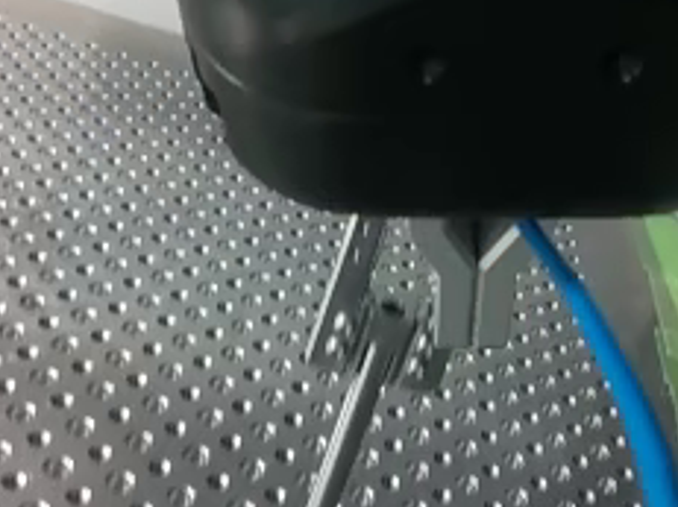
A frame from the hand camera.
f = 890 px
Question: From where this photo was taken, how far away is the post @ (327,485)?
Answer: approx. 9.0 inches

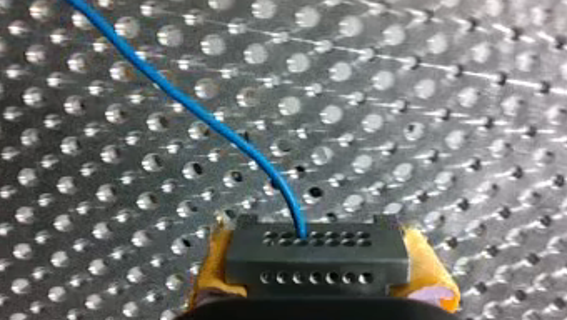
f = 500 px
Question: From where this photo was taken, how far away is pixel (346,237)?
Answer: approx. 4.6 inches

